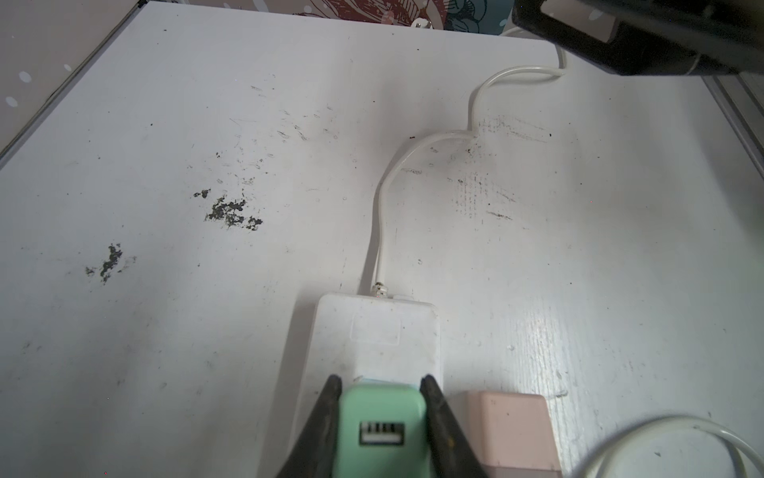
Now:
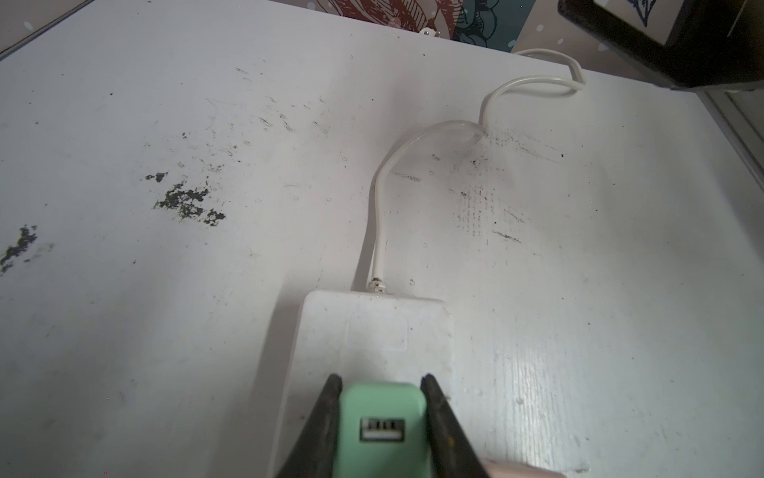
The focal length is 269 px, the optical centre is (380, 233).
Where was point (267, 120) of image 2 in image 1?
[284, 133]
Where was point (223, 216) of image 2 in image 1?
[261, 221]
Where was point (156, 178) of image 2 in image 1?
[202, 195]
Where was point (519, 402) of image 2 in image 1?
[511, 348]
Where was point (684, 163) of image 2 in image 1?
[668, 129]
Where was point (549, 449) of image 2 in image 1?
[536, 382]
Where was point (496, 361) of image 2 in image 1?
[492, 319]
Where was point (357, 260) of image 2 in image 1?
[373, 247]
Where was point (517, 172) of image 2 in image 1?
[508, 155]
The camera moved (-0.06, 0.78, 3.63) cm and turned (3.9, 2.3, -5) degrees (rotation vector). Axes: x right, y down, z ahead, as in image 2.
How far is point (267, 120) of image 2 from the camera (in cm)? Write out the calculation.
In image 1: (284, 133)
Lens distortion: small, but non-square pixels can throw off triangulation
Depth by eye ≈ 23.1 cm
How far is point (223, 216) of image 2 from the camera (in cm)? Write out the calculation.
In image 1: (261, 221)
Lens distortion: small
Corrected for the turn = (261, 221) rotated by (-3.9, -2.3, 5) degrees = (249, 228)
Shift in x = 249 − 223 = 26 px
Pixels from centre = 249 − 380 = -131 px
Depth = (focal length × move right − pixels from centre × move ahead) / shift = (269 × (-0.06) − (-131) × 3.63) / 26 = (-16.14 − (-475.53)) / 26 = 459.39 / 26 = 17.7 cm
